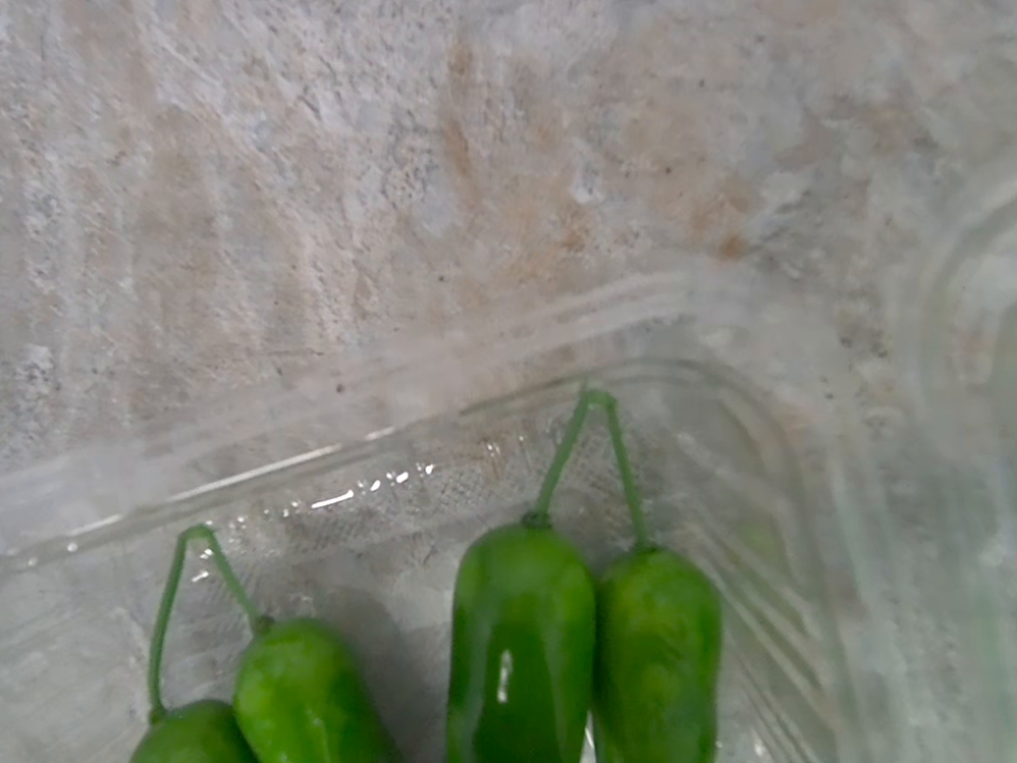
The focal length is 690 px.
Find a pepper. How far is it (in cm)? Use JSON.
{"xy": [525, 590], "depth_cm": 10.5}
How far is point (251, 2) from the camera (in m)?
0.126
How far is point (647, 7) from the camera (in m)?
0.117
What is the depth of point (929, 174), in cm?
11.4
